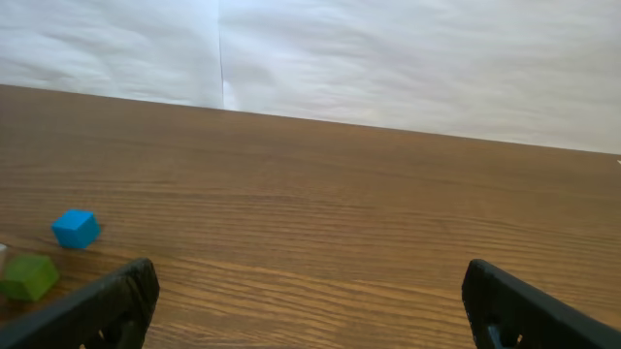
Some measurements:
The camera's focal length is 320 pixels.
Estimate how far from the lens the blue cube located at (76, 229) is.
about 30.5 cm
Along the approach direction, how far is the green cube located at (31, 272) past the fingertips?
about 11.2 cm
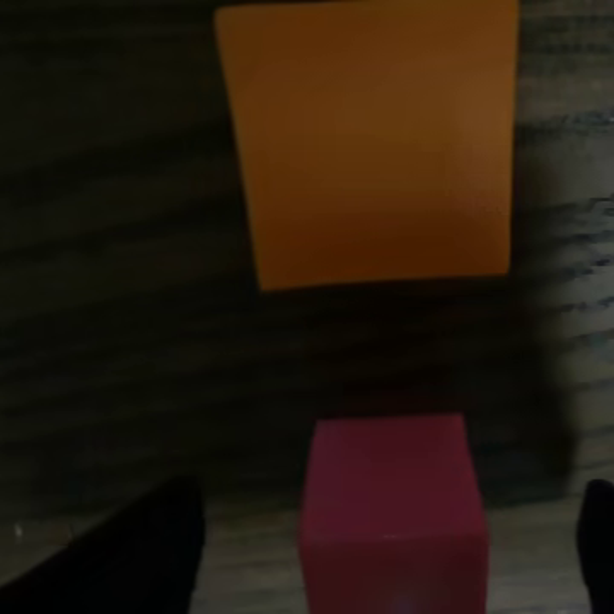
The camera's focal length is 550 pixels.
Estimate how far from the lens the red cube is.
about 7.0 cm
